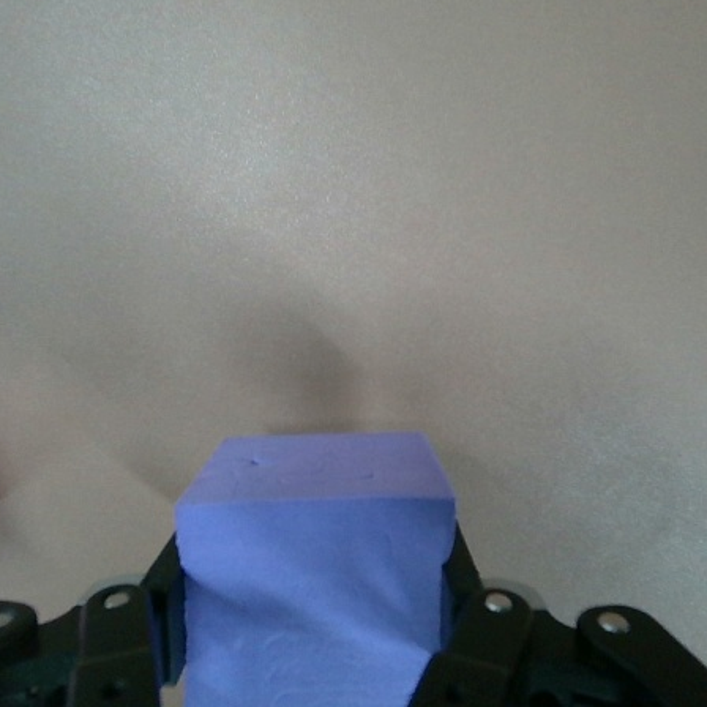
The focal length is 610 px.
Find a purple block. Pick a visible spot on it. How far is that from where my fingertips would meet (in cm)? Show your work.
Where the fingertips would meet: at (320, 566), depth: about 16.4 cm
Purple block: at (316, 537), depth: about 13.2 cm
Ahead = object depth - fingertip depth = 13.2 - 16.4 = -3.2 cm
Right of the fingertips: about 0.1 cm
Down from the fingertips: about -1.9 cm
Distance = sqrt(ahead^2 + right^2 + down^2) = sqrt((-3.2)^2 + 0.1^2 + (-1.9)^2) = 3.7 cm
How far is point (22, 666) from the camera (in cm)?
10.3
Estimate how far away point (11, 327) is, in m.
0.224
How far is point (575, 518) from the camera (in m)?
0.226
